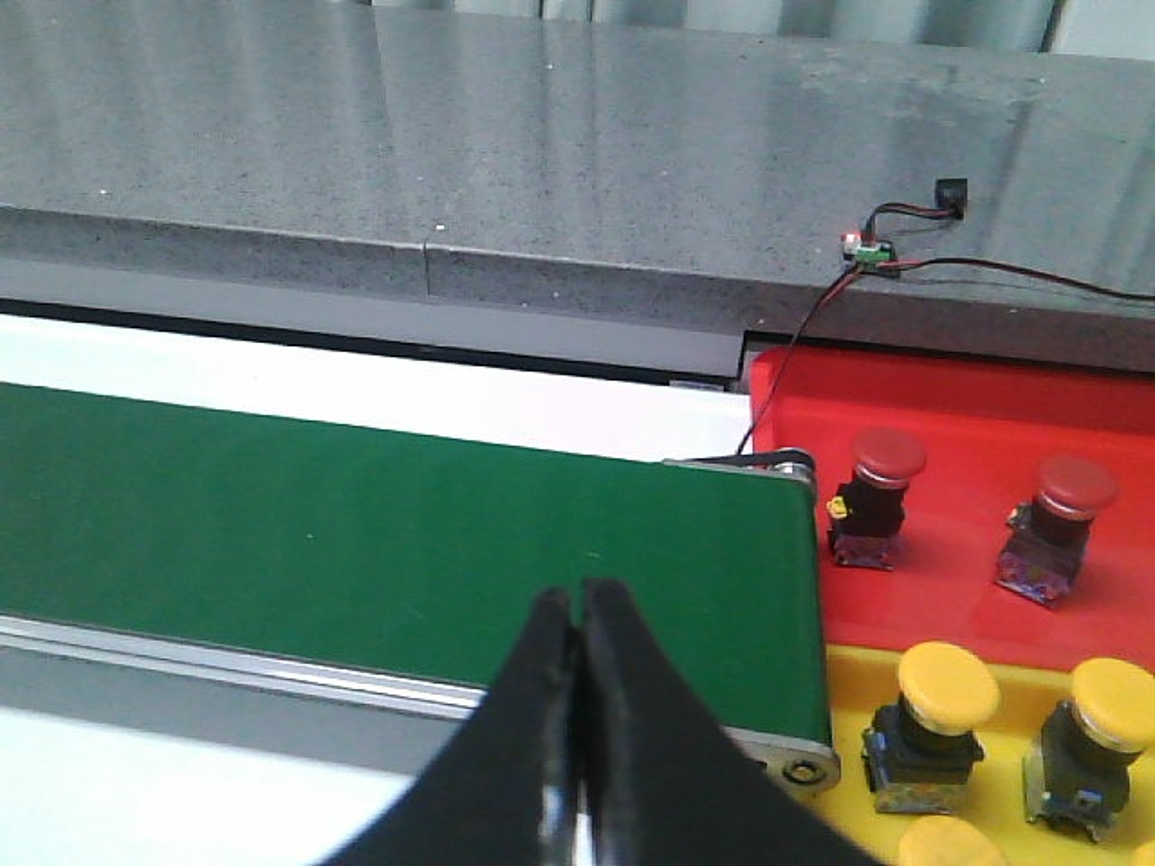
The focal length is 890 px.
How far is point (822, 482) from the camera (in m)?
0.550
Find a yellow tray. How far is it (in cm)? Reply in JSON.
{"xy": [863, 684], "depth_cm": 41.7}
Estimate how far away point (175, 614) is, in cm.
37.3
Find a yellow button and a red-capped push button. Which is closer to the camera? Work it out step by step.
Yellow button: pixel (948, 686), depth ≈ 34.2 cm
Red-capped push button: pixel (888, 455), depth ≈ 45.5 cm
Compare the depths: 34.2 < 45.5
Closer to the camera: yellow button
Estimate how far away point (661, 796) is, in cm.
6.8
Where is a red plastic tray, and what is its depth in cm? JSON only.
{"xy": [988, 419], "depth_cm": 60.2}
